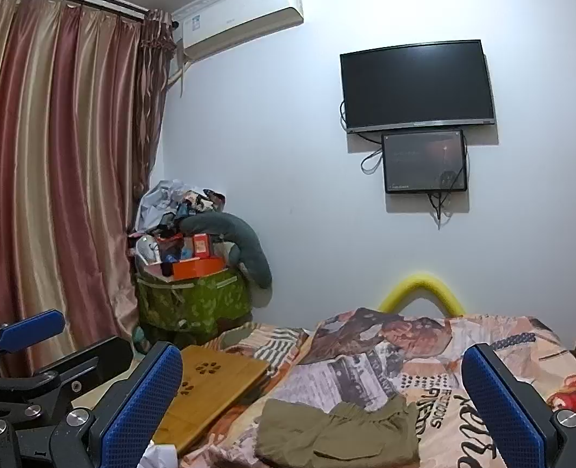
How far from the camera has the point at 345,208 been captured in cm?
169.7

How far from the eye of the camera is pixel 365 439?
1.556 ft

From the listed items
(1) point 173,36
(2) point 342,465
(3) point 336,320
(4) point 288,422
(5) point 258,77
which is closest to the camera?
(2) point 342,465

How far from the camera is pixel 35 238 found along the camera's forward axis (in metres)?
1.298

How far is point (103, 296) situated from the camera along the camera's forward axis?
5.220 feet

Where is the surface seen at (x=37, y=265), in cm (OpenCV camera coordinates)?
(-123.4, 13.0, 128.7)

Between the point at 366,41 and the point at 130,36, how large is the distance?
1593mm

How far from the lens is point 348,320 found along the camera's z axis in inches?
38.02

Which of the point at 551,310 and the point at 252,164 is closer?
the point at 551,310

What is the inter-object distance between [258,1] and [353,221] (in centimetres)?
141.1

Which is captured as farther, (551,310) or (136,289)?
(136,289)

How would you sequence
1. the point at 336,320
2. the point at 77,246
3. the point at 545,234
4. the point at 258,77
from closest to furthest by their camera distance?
the point at 336,320
the point at 545,234
the point at 77,246
the point at 258,77

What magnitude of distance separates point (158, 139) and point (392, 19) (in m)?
1.659

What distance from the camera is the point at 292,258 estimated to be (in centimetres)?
186.6

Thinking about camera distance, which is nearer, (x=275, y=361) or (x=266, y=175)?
(x=275, y=361)

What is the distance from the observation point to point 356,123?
5.075ft

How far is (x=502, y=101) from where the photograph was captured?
4.157ft

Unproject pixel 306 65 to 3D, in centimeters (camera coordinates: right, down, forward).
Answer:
(8.7, -94.2, 169.4)

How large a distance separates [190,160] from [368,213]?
121.9 centimetres

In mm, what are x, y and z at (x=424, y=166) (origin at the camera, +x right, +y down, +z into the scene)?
(620, -318, 1422)

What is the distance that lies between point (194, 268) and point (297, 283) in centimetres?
58.8

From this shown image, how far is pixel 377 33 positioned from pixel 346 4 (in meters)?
0.278

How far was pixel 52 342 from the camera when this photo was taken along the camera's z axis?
49.91 inches
